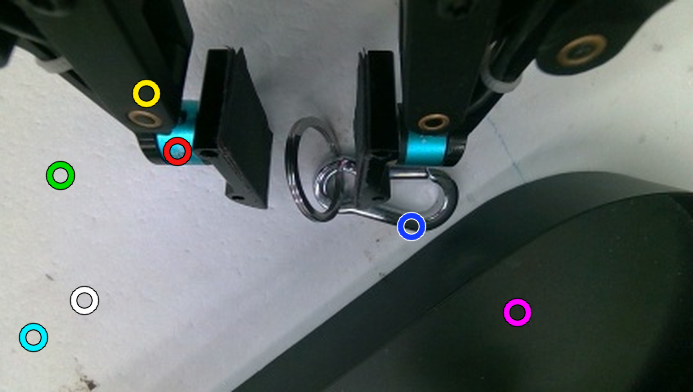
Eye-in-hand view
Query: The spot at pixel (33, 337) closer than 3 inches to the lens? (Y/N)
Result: N.
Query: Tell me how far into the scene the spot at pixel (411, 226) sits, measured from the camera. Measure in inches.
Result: Roughly 4.8 inches.
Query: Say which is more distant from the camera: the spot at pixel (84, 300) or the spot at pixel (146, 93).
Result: The spot at pixel (84, 300).
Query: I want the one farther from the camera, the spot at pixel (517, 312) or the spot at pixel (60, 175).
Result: The spot at pixel (517, 312).
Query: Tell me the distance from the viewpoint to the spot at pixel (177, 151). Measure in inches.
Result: Roughly 3.0 inches.
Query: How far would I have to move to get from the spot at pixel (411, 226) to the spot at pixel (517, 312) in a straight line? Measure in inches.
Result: Roughly 2.6 inches.
